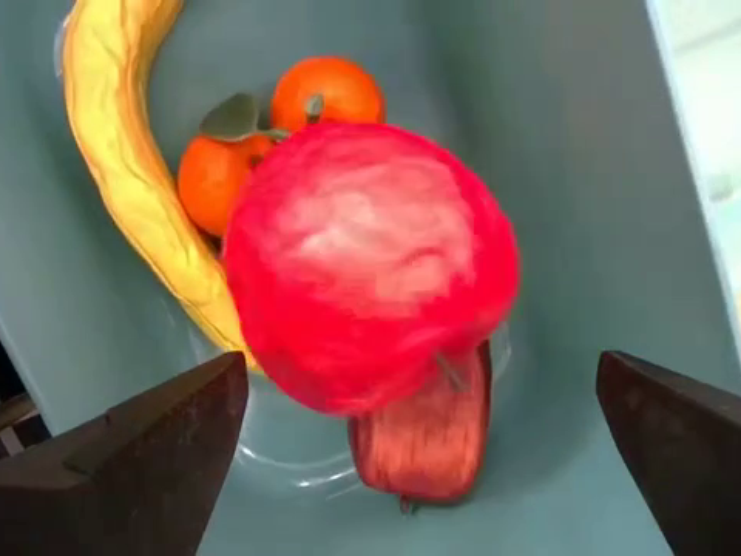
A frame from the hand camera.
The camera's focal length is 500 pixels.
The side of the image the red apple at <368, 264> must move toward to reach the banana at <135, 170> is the left.
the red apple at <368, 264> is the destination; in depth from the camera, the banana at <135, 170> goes closer
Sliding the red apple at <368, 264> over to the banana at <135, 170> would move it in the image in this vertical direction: up.
